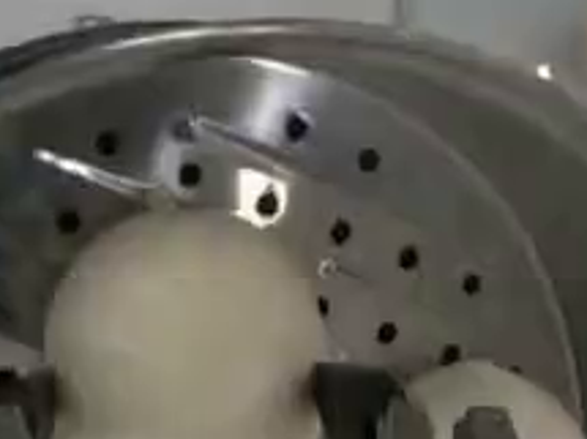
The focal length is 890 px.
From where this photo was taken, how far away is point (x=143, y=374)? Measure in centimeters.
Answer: 18.7 centimeters.
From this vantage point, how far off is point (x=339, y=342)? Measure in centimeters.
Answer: 27.5 centimeters.
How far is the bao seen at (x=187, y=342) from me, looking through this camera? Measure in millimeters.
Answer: 190 millimeters.
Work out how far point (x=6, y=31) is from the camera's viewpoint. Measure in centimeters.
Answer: 35.4 centimeters.
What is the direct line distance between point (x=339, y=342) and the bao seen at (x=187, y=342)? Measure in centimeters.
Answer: 9.3 centimeters.
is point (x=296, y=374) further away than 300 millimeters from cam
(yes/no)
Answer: No.
